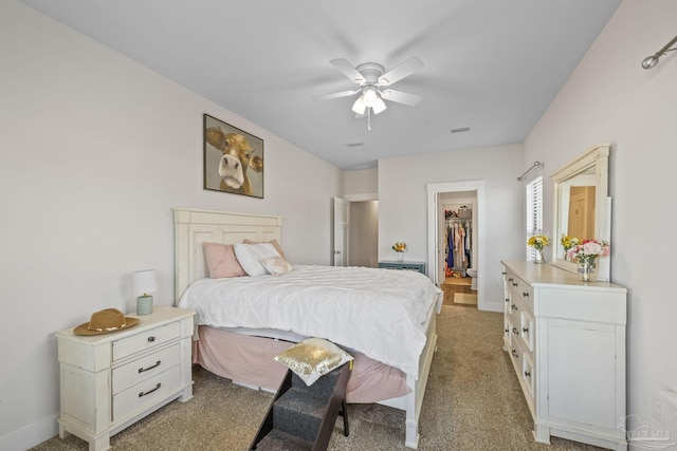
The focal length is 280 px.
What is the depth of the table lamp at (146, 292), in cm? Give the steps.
Edges: (143, 270), (147, 315)
Physical size ≈ 35.1 cm
Size in the image = √((147 − 143)² + (315 − 270)²) = 45 px
Distance from the camera = focal length × physical size / size in the image = 280 × 35.1 / 45 = 218.4 cm
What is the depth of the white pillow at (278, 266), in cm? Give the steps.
Edges: (263, 266), (291, 266)
Physical size ≈ 31.5 cm
Size in the image = 291 − 263 = 28 px
Distance from the camera = focal length × physical size / size in the image = 280 × 31.5 / 28 = 315.0 cm
